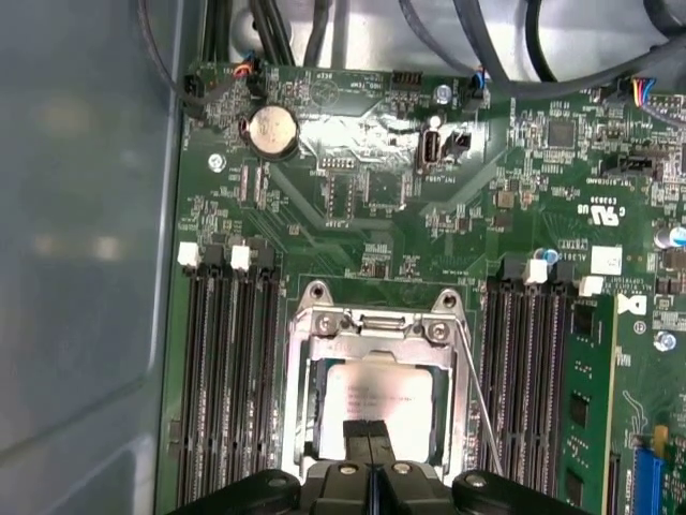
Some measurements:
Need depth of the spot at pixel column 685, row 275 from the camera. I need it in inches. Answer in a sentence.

The distance from the camera to the spot at pixel column 685, row 275 is 7.0 in.

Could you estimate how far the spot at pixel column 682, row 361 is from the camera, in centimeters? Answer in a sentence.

The spot at pixel column 682, row 361 appears at a camera distance of 17.8 cm.

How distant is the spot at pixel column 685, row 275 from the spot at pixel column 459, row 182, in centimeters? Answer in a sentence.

In the real scene, the spot at pixel column 459, row 182 and the spot at pixel column 685, row 275 are separated by 10.3 cm, point to point.

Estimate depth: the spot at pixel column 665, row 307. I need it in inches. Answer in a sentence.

The spot at pixel column 665, row 307 has a depth from the camera of 7.0 in.

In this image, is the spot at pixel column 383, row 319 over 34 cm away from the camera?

no

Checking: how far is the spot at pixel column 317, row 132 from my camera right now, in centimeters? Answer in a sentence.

Along the camera's viewing axis, the spot at pixel column 317, row 132 is 18.2 cm out.

